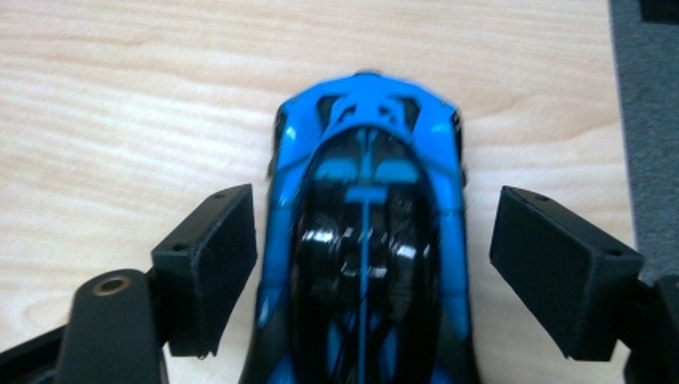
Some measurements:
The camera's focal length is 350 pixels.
> How far does the camera sit from the toy car at pixel (369, 232)? [cm] Just the number.
7.8
> Camera distance of the surface at (494, 295)? [cm] Just the number.
12.2
> How long would a straight line from the toy car at pixel (369, 232) to the surface at (61, 205) be? [cm] Just the number.
13.9
> What distance is there between the surface at (596, 349) and the surface at (494, 295)? [cm] Just the number.
5.6
> camera to the surface at (596, 349) distance pls
[cm] Just the number.
6.7
> How much distance separates the camera from the surface at (306, 277)? [cm] Just the number.
7.6
